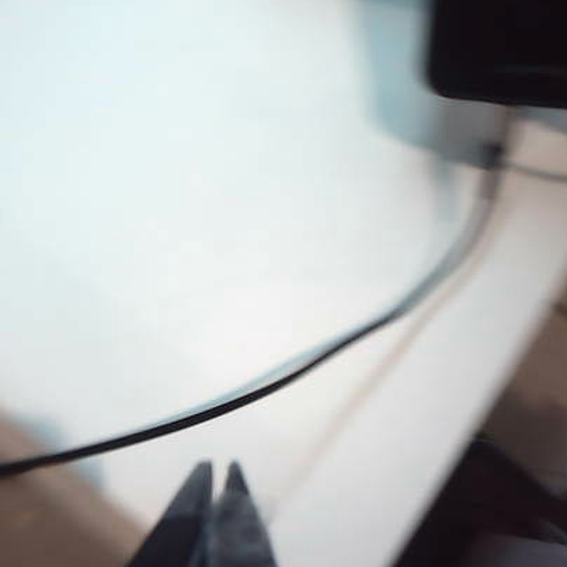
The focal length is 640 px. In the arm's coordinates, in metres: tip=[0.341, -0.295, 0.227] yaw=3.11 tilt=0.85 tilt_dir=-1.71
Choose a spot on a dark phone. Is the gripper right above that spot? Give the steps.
Dark phone: at (524, 20)
Spot straight below the gripper: (201, 467)
Error right in the image: about 0.122 m
Error up in the image: about 0.181 m
Image right, in the arm's axes = (cos(yaw), sin(yaw)) = (cos(3.11), sin(3.11)) = (-1.000, 0.032)
Image up, in the arm's axes = (-sin(yaw), cos(yaw)) = (-0.032, -1.000)
Move = error right * image right + error up * image up = 0.122 * (-1.000, 0.032) + 0.181 * (-0.032, -1.000) = (-0.128, -0.177) m
Goal = tip + move = (0.341, -0.295) + (-0.128, -0.177) = (0.213, -0.472) m
Length of the move = sqrt((-0.128)^2 + (-0.177)^2) = 0.218 m
Lined up (within 0.02 m)? 0.218 >= 0.02, so no
